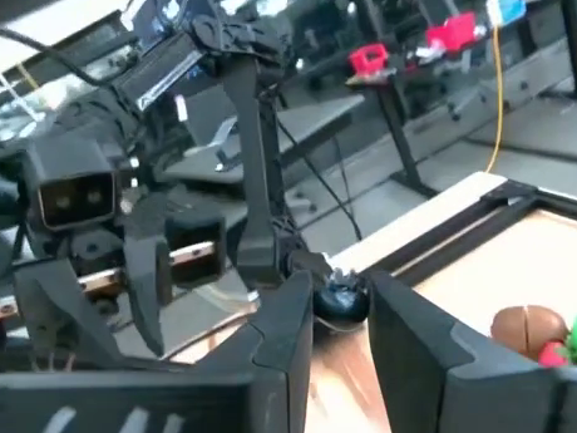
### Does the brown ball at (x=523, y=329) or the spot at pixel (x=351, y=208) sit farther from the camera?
the spot at pixel (x=351, y=208)

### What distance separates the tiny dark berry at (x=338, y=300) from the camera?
approx. 0.3 ft

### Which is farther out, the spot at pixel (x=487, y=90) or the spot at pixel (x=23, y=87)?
the spot at pixel (x=487, y=90)

